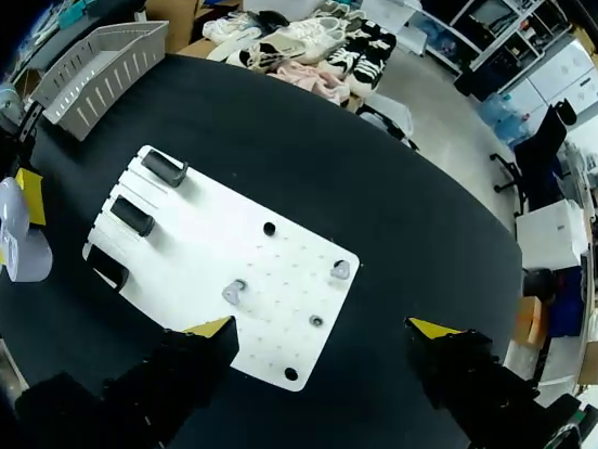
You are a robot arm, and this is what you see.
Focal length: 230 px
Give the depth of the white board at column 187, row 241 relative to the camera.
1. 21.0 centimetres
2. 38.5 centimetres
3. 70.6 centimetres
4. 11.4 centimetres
1
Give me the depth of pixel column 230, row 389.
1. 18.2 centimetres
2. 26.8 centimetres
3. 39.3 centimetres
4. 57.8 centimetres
1
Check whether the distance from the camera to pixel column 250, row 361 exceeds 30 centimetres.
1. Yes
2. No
2
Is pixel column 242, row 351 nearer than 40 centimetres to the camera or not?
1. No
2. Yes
2
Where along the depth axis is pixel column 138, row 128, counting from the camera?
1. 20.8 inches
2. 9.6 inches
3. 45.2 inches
2
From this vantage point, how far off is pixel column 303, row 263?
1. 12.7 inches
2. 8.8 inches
2
